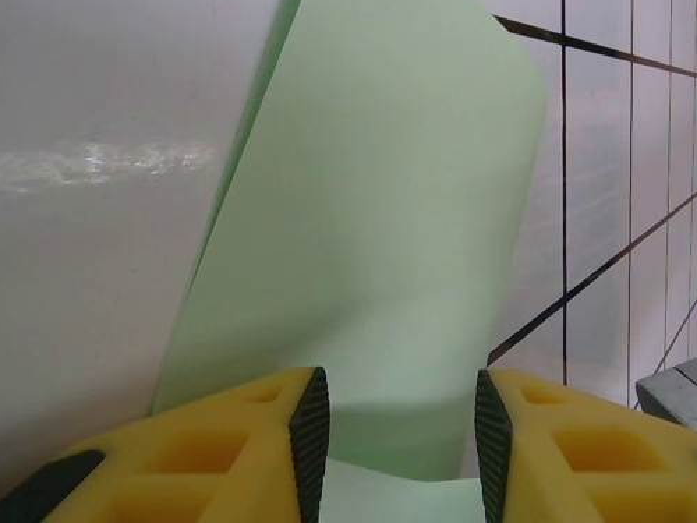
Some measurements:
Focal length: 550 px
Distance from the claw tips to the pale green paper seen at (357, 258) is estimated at three centimetres.
